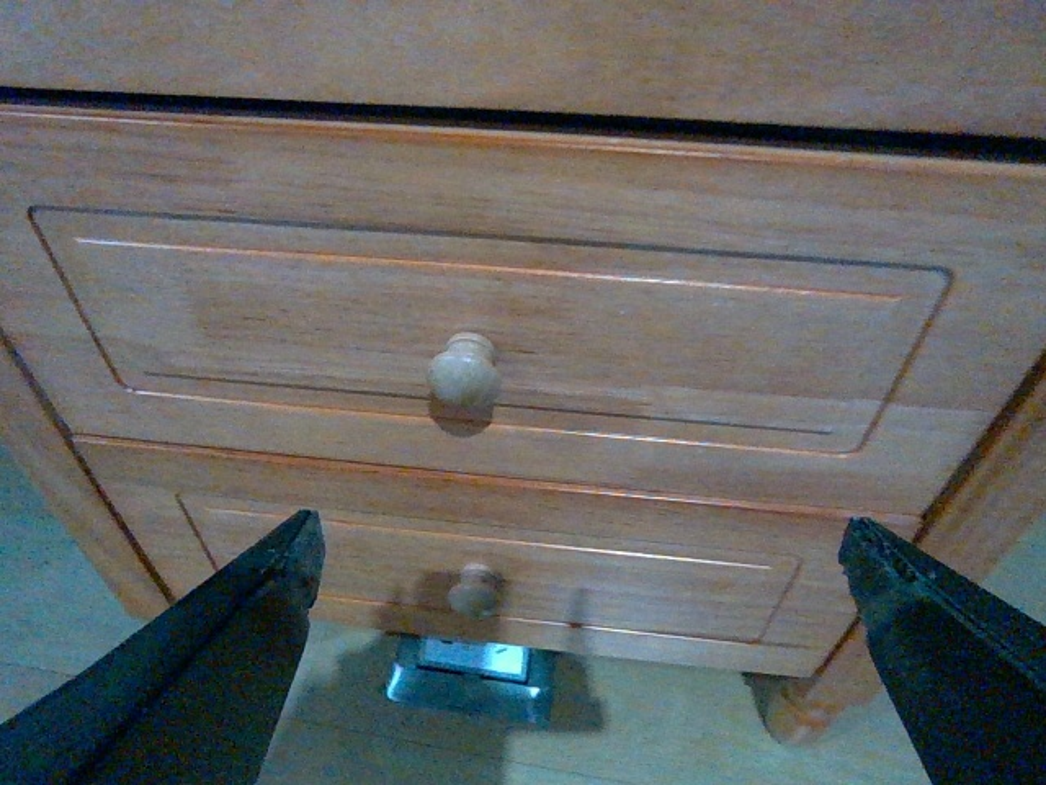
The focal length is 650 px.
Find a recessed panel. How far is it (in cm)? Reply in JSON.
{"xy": [687, 327], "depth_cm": 21.2}
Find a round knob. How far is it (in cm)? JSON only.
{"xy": [466, 373], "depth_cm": 21.1}
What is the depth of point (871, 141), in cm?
17.6
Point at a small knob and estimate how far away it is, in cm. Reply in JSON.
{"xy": [476, 586], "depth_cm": 30.8}
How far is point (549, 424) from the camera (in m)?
0.25
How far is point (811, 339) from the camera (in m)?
0.21
